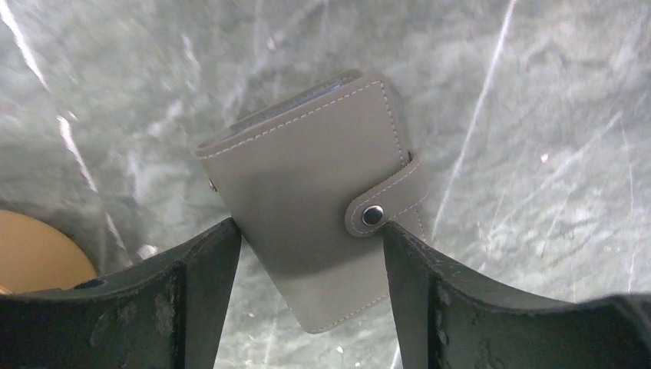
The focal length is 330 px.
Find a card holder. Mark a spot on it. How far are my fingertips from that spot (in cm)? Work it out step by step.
Where the fingertips would meet: at (311, 225), depth ≈ 14.9 cm
Card holder: at (317, 173), depth ≈ 13.5 cm
Ahead = object depth - fingertip depth = 13.5 - 14.9 = -1.4 cm
Right of the fingertips ≈ 0.3 cm
Down from the fingertips ≈ -2.3 cm
Straight-line distance = √(ahead² + right² + down²) = √((-1.4)² + 0.3² + (-2.3)²) = 2.7 cm
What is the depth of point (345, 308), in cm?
16.8
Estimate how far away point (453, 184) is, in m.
0.167
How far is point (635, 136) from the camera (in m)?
0.179
